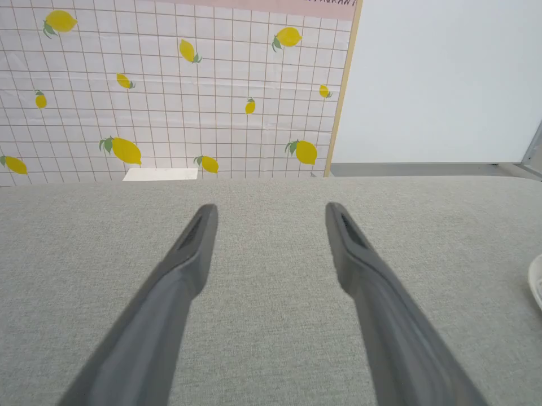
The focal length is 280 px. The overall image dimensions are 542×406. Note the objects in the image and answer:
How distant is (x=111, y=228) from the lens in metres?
0.295

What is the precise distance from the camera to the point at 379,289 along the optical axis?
7.0 centimetres

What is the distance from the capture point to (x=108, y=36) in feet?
2.222

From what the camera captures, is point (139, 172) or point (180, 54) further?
point (139, 172)

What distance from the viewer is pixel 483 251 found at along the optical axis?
315 mm

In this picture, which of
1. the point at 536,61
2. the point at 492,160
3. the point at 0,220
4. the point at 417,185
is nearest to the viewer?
the point at 0,220

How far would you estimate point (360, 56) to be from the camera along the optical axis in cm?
97.7

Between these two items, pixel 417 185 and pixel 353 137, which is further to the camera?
pixel 353 137

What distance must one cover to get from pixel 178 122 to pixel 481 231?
791mm

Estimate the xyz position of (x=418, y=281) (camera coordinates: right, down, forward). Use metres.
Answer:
(0.140, 0.075, 0.266)

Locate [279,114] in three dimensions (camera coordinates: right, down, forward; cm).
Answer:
(2.7, -29.0, 88.5)

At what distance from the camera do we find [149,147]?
863 mm

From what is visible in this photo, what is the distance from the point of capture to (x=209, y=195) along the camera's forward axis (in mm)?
373

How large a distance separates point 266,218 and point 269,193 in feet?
0.215

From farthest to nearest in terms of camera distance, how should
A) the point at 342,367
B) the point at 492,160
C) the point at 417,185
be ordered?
1. the point at 492,160
2. the point at 417,185
3. the point at 342,367

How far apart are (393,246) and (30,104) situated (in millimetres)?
971

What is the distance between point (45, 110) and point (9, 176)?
27.4 cm

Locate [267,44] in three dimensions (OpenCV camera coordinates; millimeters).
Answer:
(-9, -453, 764)

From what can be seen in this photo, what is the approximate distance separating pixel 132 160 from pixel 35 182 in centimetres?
31.4

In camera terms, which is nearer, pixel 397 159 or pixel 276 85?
pixel 276 85

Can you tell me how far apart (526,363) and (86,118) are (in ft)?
3.300

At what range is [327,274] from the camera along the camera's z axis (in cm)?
26.2

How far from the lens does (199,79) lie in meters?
0.781
